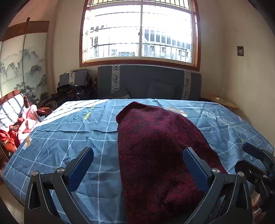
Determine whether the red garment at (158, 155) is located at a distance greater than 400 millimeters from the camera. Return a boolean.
false
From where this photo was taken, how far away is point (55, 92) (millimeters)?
1579 millimeters from the camera.
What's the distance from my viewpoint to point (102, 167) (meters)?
Looks like 0.240 meters.
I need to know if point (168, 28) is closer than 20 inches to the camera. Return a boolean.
false
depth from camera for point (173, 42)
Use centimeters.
Around 144.4 centimeters.
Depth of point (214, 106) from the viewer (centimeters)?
Close to 69.5 centimeters.
